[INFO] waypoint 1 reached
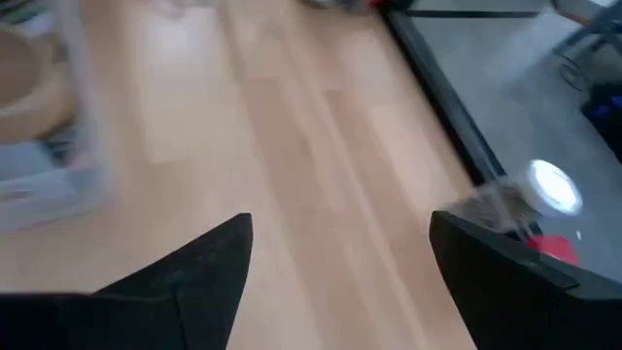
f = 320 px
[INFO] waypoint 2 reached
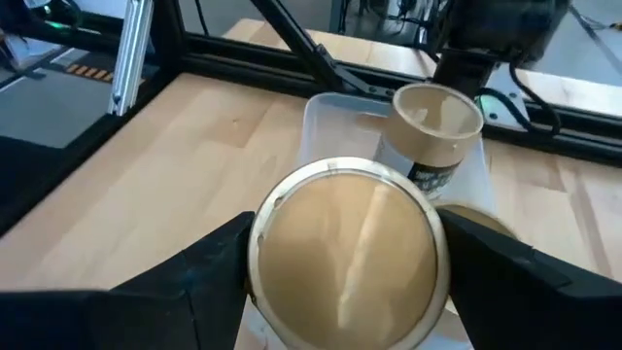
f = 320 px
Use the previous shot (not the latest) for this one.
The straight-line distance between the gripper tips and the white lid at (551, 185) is 23.8 centimetres.
